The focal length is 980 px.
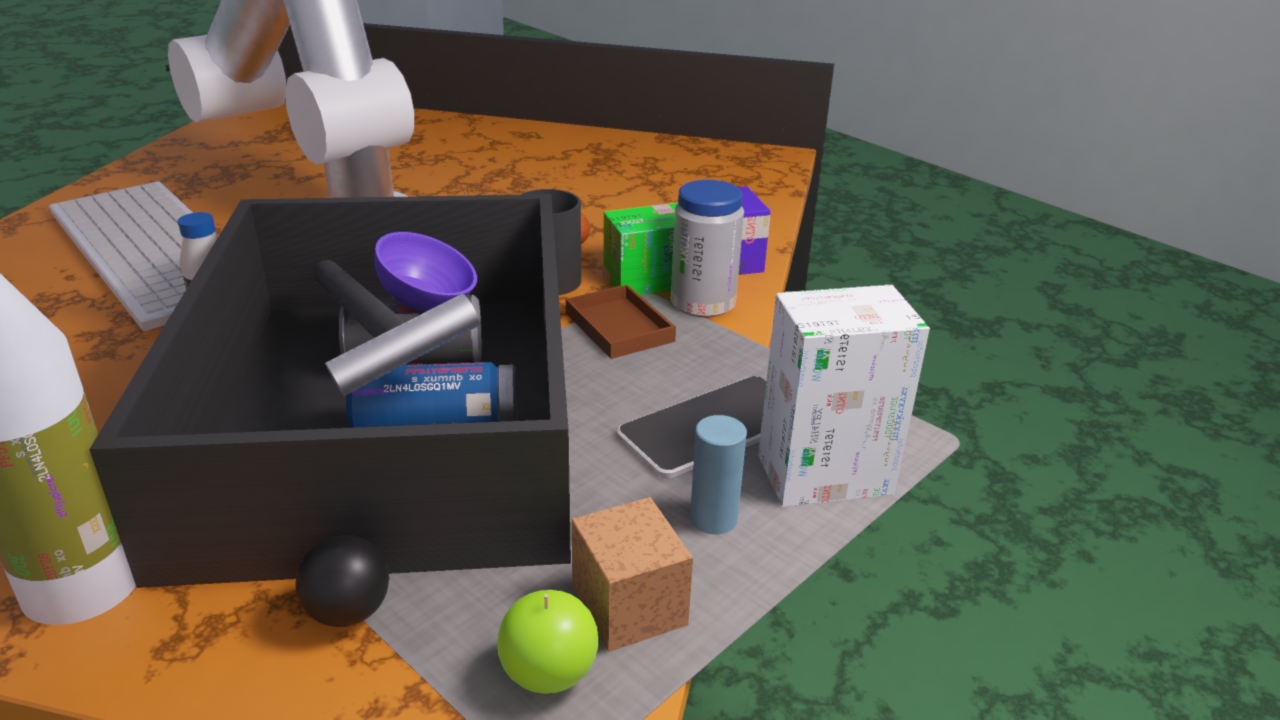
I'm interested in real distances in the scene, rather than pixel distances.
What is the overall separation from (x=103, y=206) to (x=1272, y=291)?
270.9 centimetres

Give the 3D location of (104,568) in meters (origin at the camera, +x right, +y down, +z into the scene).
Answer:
(-0.354, 0.138, 0.649)

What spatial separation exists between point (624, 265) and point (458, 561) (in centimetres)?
43.0

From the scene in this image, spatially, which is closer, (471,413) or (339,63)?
(471,413)

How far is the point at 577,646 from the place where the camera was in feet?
1.93

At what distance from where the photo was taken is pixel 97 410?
0.86 metres

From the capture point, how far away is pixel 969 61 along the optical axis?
3.10m

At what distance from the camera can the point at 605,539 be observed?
25.17 inches

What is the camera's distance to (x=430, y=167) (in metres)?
1.36

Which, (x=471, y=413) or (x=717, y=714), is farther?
(x=717, y=714)

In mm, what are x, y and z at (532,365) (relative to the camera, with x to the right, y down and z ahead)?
(-102, 5, 928)

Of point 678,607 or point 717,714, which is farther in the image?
point 717,714

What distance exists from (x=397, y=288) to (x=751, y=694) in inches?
35.50

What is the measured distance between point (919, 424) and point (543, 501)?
36.9 cm

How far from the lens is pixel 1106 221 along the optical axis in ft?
9.64

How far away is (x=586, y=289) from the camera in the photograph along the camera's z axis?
106.8 cm

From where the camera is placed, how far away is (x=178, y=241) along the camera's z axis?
1106 millimetres
